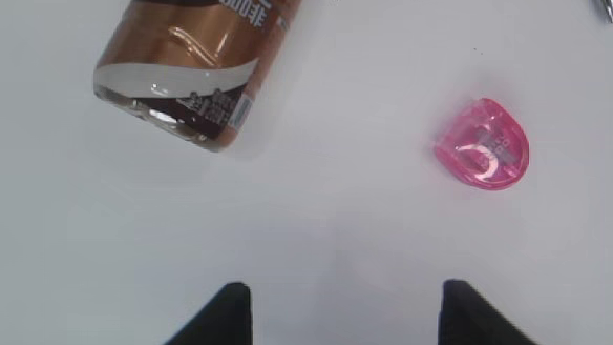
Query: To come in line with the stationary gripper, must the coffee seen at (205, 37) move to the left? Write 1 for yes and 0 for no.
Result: 0
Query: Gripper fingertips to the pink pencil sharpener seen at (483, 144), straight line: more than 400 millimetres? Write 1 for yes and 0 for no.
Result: 0
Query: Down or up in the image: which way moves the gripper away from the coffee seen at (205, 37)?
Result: Down.
